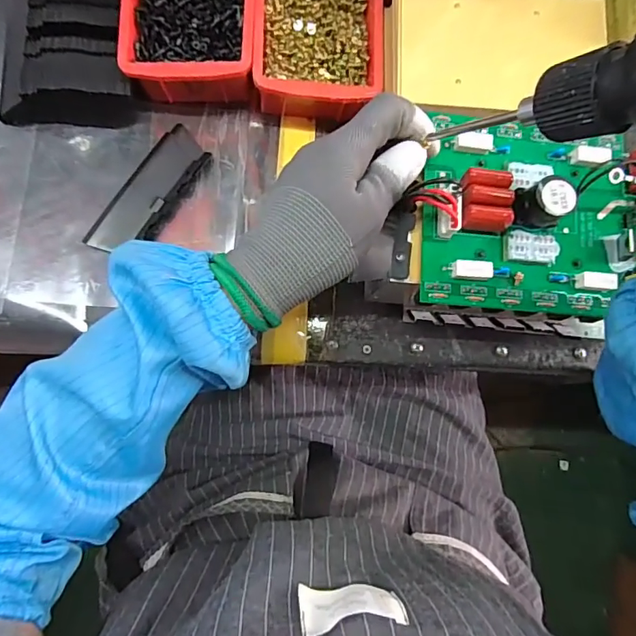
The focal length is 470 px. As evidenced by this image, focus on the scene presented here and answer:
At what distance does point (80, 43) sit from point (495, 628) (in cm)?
45.7

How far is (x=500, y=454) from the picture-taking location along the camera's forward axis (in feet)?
3.964

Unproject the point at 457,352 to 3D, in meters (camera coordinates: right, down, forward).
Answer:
(0.113, 0.028, 0.384)

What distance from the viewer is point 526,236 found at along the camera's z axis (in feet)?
0.952

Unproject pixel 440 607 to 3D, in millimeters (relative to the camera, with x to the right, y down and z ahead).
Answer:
(60, 143, 238)

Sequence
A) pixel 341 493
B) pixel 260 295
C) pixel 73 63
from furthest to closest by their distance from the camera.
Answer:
pixel 341 493
pixel 73 63
pixel 260 295

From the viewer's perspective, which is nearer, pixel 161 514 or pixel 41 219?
pixel 41 219

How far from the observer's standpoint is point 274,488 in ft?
1.374

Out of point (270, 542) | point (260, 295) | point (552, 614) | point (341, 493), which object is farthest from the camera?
point (552, 614)

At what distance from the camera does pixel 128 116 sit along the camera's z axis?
373 millimetres

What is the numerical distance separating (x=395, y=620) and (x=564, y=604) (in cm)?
116.3

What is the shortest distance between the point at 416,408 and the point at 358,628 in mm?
316

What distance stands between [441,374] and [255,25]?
0.384 m

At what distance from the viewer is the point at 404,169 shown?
0.886 feet

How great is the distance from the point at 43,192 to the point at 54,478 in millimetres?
236

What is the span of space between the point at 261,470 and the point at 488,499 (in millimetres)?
258

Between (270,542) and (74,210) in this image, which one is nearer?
(270,542)

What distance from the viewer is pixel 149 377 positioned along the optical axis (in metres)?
0.238

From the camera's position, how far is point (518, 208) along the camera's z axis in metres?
0.285

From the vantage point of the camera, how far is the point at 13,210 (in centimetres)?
35.8

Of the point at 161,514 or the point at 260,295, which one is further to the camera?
the point at 161,514

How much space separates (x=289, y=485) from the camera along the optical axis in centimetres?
42.0

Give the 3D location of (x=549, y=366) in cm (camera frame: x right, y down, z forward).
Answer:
(19.1, 3.9, 39.2)
